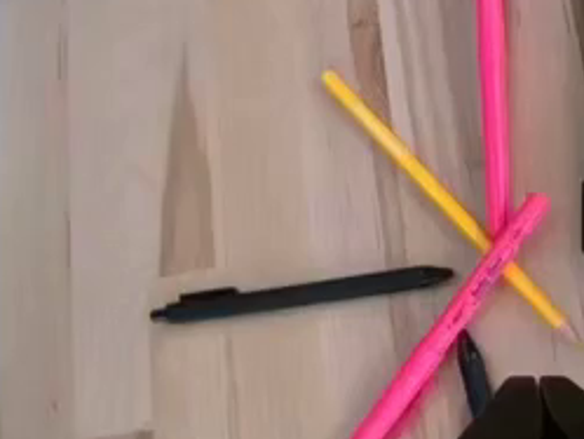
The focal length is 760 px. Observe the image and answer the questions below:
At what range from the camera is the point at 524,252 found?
30.4 centimetres

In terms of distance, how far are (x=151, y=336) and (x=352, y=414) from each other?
0.111 m

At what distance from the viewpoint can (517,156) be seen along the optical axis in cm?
31.6

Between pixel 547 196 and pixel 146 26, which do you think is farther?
pixel 146 26

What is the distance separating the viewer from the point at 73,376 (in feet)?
1.303

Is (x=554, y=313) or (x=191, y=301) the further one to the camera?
(x=191, y=301)

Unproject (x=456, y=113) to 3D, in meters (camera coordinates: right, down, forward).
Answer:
(0.073, -0.047, 0.335)

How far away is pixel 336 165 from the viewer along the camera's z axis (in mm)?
357

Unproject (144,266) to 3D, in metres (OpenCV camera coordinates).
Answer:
(-0.069, 0.024, 0.394)

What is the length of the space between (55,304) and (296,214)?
0.138m

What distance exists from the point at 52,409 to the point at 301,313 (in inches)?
5.46

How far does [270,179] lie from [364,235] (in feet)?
0.189

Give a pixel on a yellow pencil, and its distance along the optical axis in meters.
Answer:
(442, 203), 0.322 meters

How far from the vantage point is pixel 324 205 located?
35.5 centimetres

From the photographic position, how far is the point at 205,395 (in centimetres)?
36.0

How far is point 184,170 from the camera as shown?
1.304 ft

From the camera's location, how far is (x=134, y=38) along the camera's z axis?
17.11 inches
